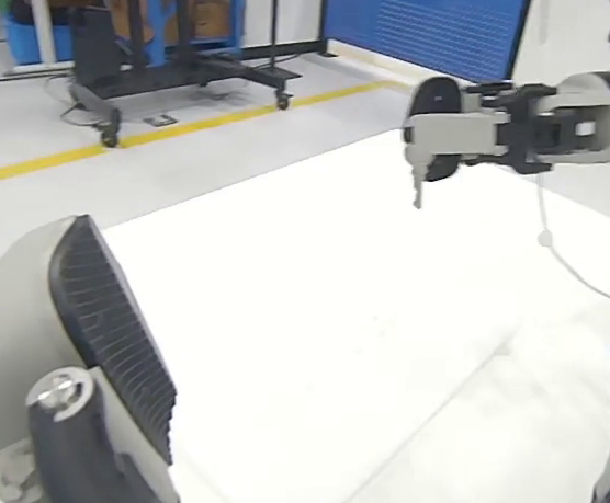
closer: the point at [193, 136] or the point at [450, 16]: the point at [193, 136]
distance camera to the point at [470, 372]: 0.40m
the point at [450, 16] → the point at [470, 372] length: 2.99m
